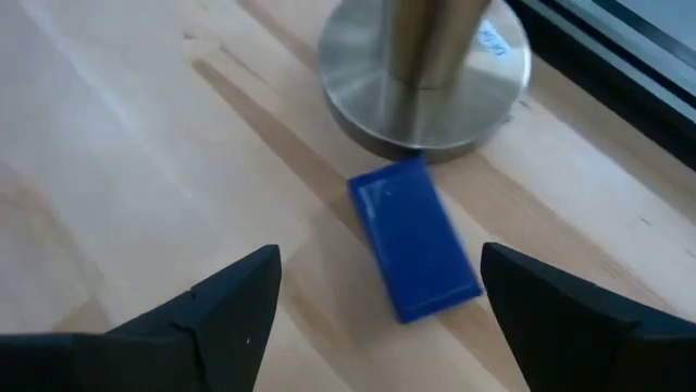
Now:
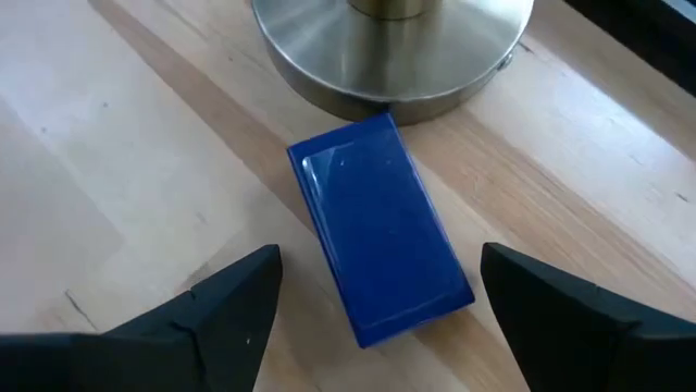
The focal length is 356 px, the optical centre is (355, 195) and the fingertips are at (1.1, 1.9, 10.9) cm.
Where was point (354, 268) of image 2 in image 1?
[397, 268]
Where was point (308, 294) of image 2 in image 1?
[356, 286]
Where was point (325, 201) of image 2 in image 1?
[376, 220]
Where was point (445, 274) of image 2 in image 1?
[460, 274]
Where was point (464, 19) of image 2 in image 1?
[478, 88]
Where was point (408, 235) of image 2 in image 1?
[435, 245]
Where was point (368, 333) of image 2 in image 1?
[407, 314]
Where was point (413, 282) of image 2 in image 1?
[438, 278]
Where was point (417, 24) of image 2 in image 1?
[440, 92]
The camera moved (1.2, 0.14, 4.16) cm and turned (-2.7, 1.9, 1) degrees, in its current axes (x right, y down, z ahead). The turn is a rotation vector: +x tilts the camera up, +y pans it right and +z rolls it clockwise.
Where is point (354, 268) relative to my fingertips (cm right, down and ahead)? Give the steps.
In image 1: (397, 268)
Lens distortion: small
With the camera's turn undone = (397, 268) rotated by (2.7, -1.9, -1) degrees = (386, 250)
Shift in x = 386 − 354 = 32 px
Pixels from centre = 386 − 355 = 31 px
Depth = (focal length × move right − pixels from centre × move ahead) / shift = (356 × 1.2 − 31 × 4.16) / 32 = (427.2 − 128.96) / 32 = 298.24 / 32 = 9.3 cm
Right of the camera = (x − centre x) × depth / focal length = (354 − 355) × 9.3 / 356 = 0.0 cm
Down from the camera = (y − centre y) × depth / focal length = (268 − 195) × 9.3 / 356 = 1.9 cm
From the fingertips = (right, down, depth) − fingertips = (0.0, 1.9, 9.3) − (1.1, 1.9, 10.9) = (-1.1, 0.0, -1.6) cm
Would closing now pinch that exact spot? yes
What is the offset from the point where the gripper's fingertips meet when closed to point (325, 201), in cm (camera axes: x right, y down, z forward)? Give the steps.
In image 1: (376, 220)
Lens distortion: small
With the camera's turn undone = (376, 220) rotated by (2.7, -1.9, -1) degrees = (364, 203)
Shift in x = 364 − 325 = 39 px
Pixels from centre = 364 − 355 = 9 px
Depth = (focal length × move right − pixels from centre × move ahead) / shift = (356 × 1.2 − 9 × 4.16) / 39 = (427.2 − 37.44) / 39 = 389.76 / 39 = 10.0 cm
Right of the camera = (x − centre x) × depth / focal length = (325 − 355) × 10.0 / 356 = -0.8 cm
Down from the camera = (y − centre y) × depth / focal length = (201 − 195) × 10.0 / 356 = 0.2 cm
From the fingertips = (right, down, depth) − fingertips = (-0.8, 0.2, 10.0) − (1.1, 1.9, 10.9) = (-1.9, -1.7, -0.9) cm
Would closing now pinch that exact spot? no
